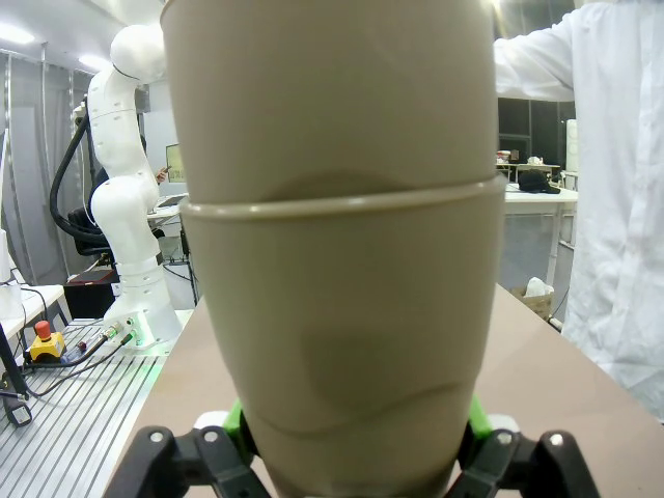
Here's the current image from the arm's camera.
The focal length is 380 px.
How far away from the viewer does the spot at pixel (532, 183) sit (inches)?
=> 75.9
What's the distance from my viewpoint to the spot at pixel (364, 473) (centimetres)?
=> 8.6
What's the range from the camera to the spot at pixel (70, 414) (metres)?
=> 0.549
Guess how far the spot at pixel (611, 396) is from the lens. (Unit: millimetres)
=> 339
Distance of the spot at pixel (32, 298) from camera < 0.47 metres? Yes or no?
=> no
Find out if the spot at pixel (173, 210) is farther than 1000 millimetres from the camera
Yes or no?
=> yes
